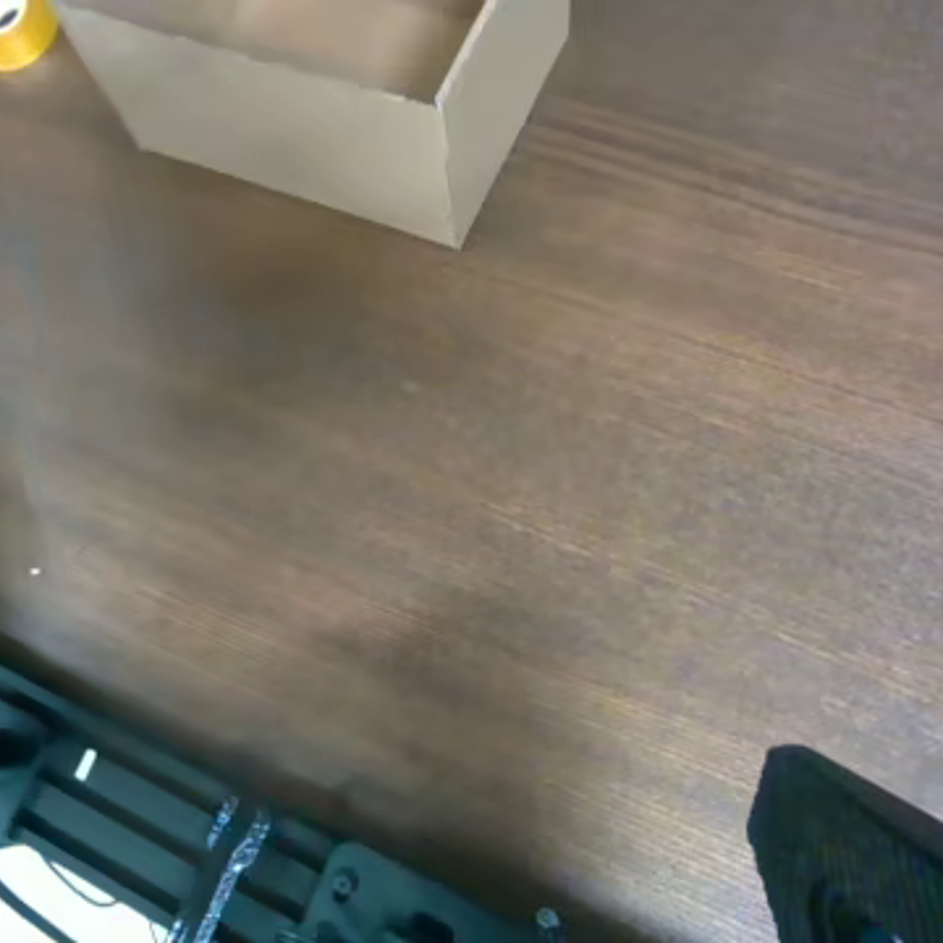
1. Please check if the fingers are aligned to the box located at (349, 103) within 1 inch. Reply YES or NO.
NO
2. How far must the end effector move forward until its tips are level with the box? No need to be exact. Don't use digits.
Twelve inches
